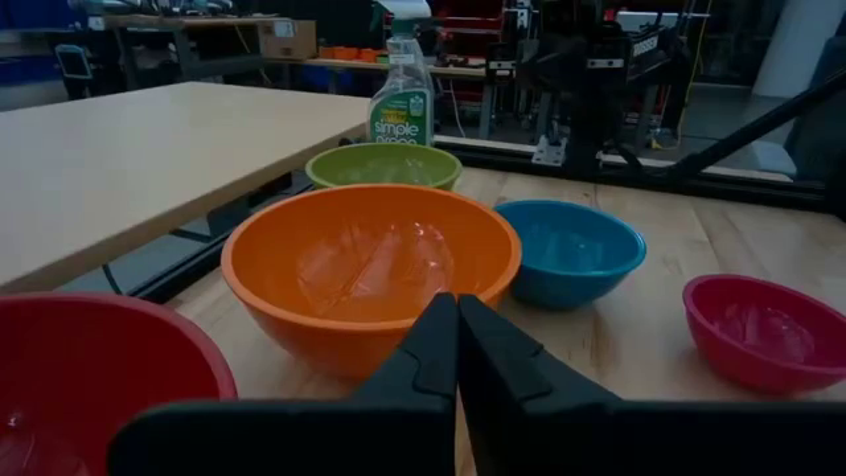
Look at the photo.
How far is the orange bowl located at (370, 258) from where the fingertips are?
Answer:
323mm
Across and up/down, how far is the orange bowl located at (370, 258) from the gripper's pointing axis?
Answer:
left 66mm, down 105mm
